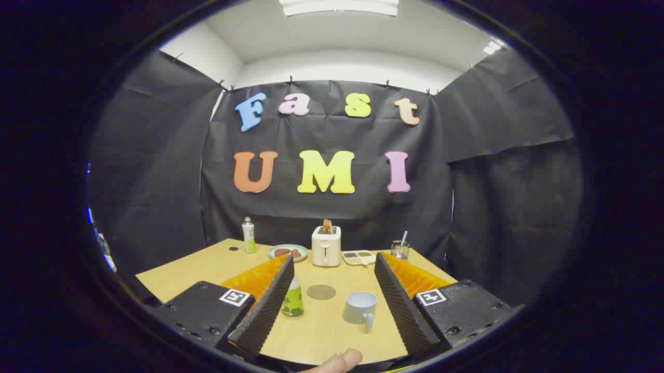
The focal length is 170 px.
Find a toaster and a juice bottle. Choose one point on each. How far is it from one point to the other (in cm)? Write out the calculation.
Toaster: pixel (327, 246), depth ≈ 64.8 cm
Juice bottle: pixel (292, 300), depth ≈ 26.5 cm
Gap in the image plane ≈ 5.2 cm
Depth gap = 64.8 − 26.5 = 38.3 cm
Total distance = √(gap in the image plane² + depth gap²) = √(5.2² + 38.3²) = 38.7 cm
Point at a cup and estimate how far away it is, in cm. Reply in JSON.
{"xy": [361, 306], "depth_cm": 26.9}
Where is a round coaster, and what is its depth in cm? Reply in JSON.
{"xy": [320, 292], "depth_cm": 43.1}
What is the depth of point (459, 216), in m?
0.895
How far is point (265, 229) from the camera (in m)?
0.949
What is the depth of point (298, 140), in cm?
102.8
